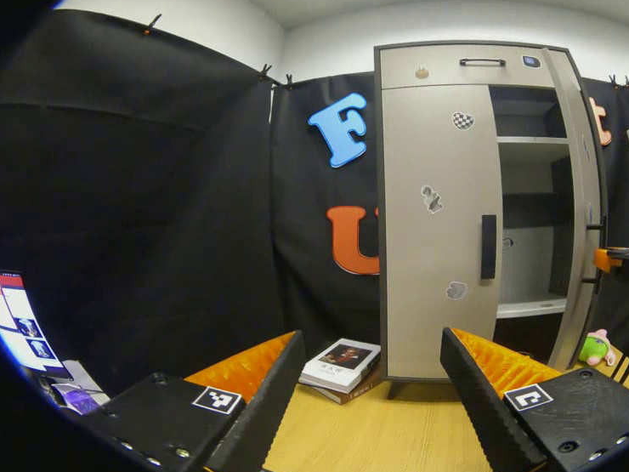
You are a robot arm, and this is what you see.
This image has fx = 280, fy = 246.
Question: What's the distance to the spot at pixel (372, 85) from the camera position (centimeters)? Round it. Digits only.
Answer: 96

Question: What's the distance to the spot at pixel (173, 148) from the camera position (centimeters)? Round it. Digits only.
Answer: 75

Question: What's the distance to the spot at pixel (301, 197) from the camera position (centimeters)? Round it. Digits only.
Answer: 110

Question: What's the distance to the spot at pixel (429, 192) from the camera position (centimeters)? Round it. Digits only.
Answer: 50

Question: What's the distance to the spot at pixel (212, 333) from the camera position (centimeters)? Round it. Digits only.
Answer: 87

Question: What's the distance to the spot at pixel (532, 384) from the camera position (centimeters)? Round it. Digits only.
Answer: 6

